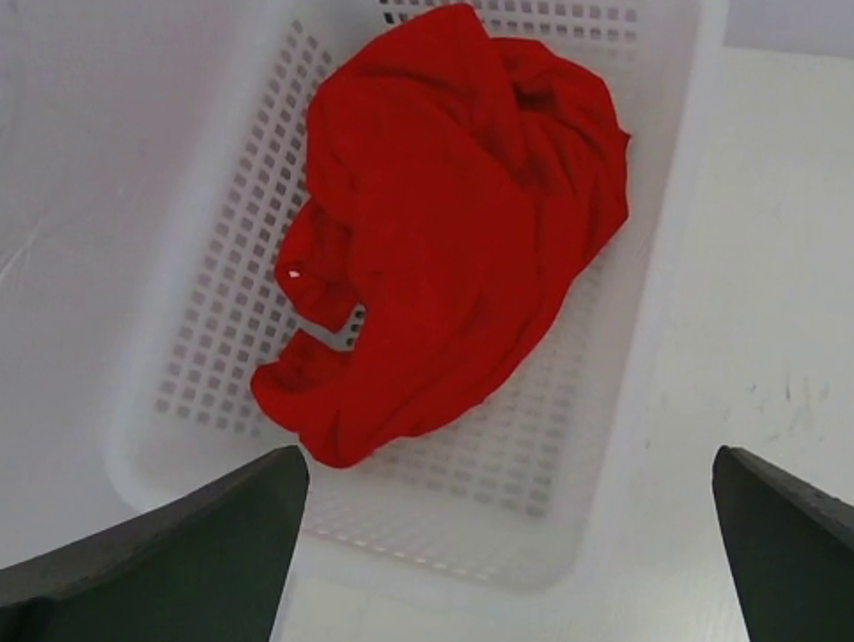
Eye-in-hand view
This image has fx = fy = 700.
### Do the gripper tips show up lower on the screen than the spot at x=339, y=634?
No.

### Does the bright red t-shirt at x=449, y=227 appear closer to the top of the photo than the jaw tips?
Yes.

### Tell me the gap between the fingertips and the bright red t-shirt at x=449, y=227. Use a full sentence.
Measured from the fingertips, the bright red t-shirt is 0.265 metres away.

